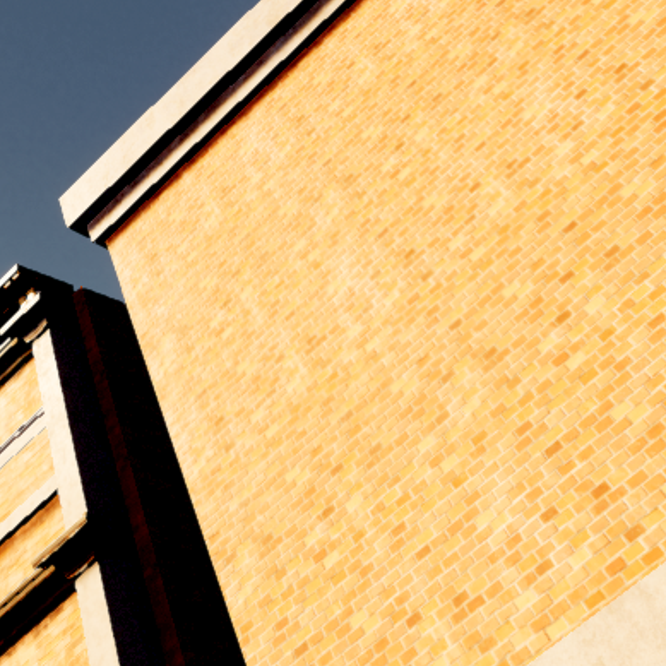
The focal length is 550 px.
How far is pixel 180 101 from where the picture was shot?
263 inches

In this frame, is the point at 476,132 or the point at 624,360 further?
the point at 476,132

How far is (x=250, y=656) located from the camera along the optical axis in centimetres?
447

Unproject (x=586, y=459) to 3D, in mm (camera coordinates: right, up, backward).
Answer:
(1655, -804, -3536)

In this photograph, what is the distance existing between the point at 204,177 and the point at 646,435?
525 centimetres

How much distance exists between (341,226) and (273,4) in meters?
3.30

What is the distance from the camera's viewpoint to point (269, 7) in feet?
20.7

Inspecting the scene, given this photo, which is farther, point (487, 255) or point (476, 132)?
point (476, 132)

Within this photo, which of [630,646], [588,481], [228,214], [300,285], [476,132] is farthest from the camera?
[228,214]

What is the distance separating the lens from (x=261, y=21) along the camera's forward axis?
6328 millimetres

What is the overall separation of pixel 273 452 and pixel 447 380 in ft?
5.42

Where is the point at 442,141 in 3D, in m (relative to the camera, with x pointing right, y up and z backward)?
(1.01, 1.78, -4.79)

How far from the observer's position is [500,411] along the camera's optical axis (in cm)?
391

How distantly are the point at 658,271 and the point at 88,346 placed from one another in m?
6.25

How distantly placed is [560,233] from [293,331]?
2475mm

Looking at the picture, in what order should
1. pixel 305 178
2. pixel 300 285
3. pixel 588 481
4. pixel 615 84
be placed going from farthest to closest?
pixel 305 178 > pixel 300 285 > pixel 615 84 > pixel 588 481

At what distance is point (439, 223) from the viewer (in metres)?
4.58

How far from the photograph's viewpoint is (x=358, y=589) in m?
4.15

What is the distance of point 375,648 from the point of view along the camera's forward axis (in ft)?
13.1

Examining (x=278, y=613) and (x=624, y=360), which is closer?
(x=624, y=360)

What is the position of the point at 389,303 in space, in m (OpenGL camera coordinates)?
(0.49, 0.27, -4.63)

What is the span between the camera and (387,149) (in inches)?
201

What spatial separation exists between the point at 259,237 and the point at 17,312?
10.4 feet
